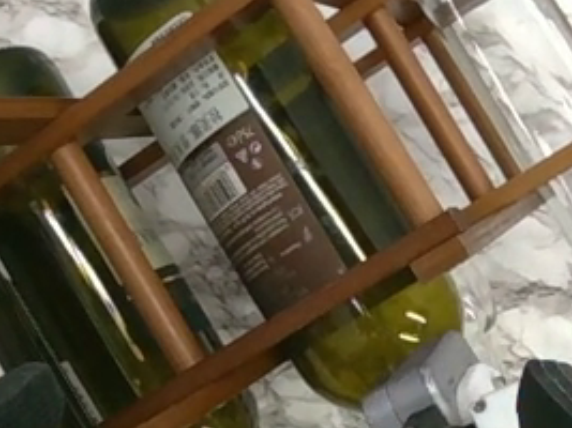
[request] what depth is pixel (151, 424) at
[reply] About 299 millimetres
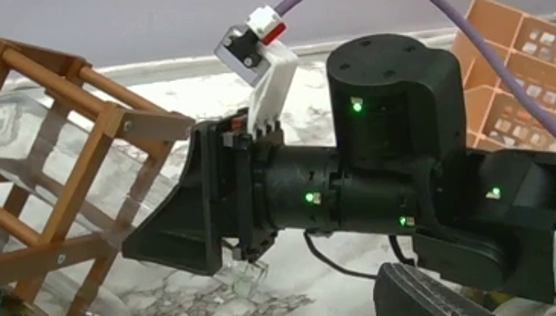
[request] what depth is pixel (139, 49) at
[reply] About 807 millimetres
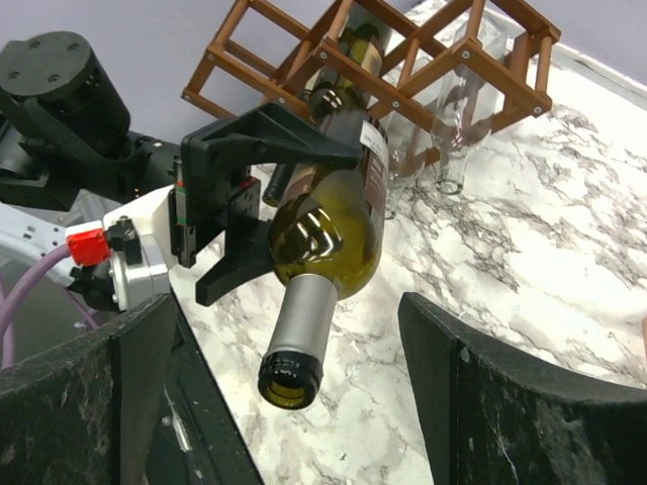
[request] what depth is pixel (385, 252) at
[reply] About 610 millimetres
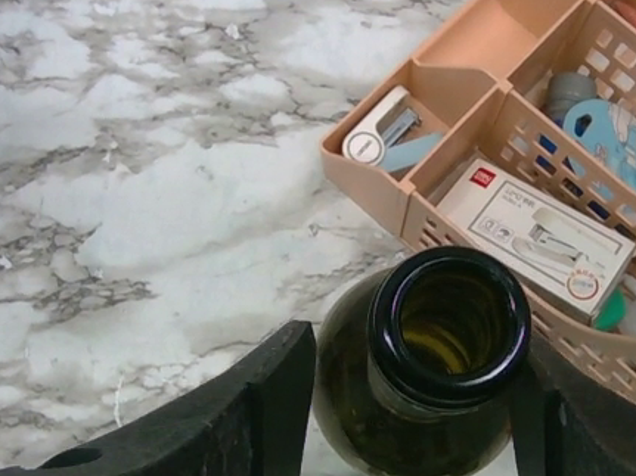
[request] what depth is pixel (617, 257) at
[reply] About 331 millimetres
